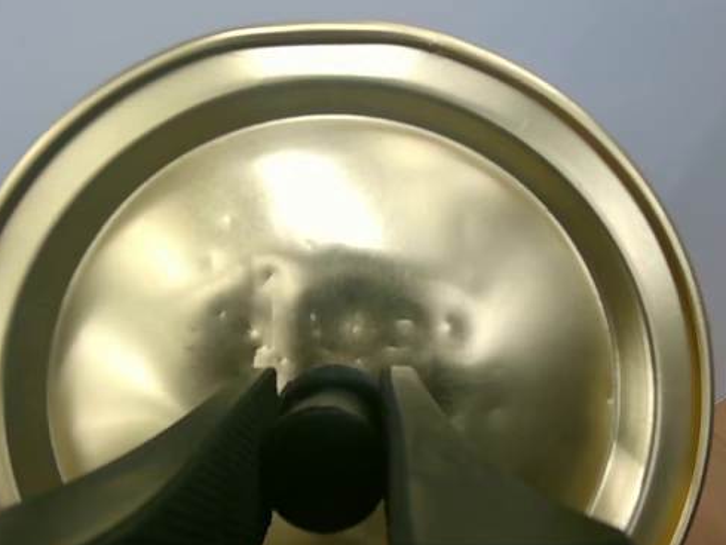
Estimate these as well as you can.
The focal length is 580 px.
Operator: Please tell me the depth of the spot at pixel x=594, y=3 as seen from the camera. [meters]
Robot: 0.301 m
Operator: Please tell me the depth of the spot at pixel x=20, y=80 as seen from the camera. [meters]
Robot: 0.249 m
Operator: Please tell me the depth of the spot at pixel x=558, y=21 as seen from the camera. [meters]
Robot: 0.300 m
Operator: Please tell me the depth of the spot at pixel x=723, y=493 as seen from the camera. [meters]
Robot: 0.518 m
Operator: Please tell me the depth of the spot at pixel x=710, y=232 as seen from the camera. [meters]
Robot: 0.430 m
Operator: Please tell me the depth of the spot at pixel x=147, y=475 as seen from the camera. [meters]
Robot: 0.077 m
